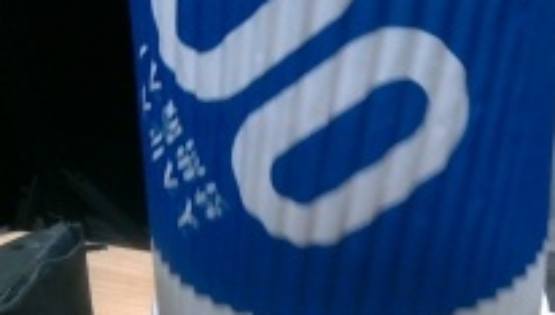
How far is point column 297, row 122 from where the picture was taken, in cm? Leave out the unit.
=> 7.4
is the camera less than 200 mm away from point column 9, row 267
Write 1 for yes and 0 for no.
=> 1
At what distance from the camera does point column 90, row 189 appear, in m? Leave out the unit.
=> 1.481
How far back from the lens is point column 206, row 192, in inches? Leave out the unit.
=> 3.3
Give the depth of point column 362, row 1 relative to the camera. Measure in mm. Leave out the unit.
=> 68
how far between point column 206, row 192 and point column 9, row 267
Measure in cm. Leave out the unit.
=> 2.8
